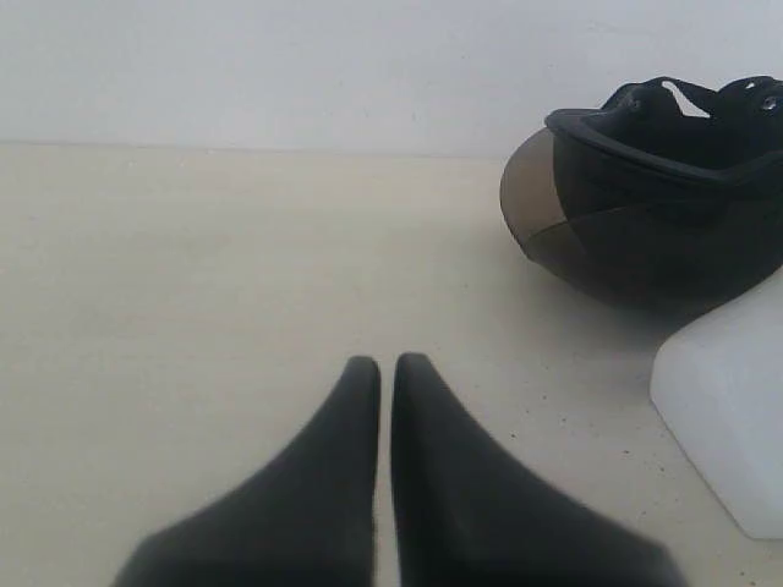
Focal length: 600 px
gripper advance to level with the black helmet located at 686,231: 213 millimetres
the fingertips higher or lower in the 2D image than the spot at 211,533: Higher
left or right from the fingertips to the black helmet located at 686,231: Right
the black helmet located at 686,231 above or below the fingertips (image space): Above
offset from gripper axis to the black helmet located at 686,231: Right: 159 millimetres / down: 26 millimetres
